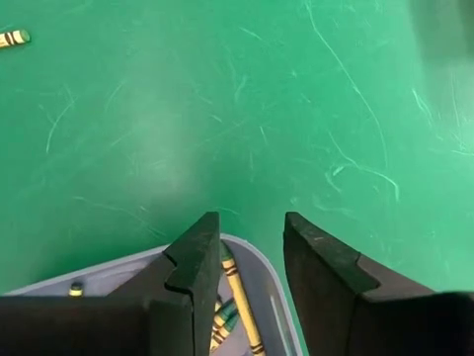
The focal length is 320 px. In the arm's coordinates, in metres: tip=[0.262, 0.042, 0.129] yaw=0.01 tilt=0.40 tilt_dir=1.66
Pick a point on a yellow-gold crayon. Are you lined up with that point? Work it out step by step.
Yellow-gold crayon: at (17, 38)
Going straight down, the gripper lands at: (246, 206)
Gap right in the image ≈ -0.169 m
Gap up in the image ≈ 0.124 m
Image right, in the arm's axes = (cos(yaw), sin(yaw)) = (cos(0.01), sin(0.01)) = (1.000, 0.010)
Image up, in the arm's axes = (-sin(yaw), cos(yaw)) = (-0.010, 1.000)
Move = gap right × image right + gap up × image up = -0.169 × (1.000, 0.010) + 0.124 × (-0.010, 1.000) = (-0.170, 0.122) m
Target = tip + move = (0.262, 0.042) + (-0.170, 0.122) = (0.092, 0.164) m
Distance to move = √((-0.170)² + 0.122²) = 0.209 m
Lined up (within 0.02 m)? 0.209 ≥ 0.02, so no
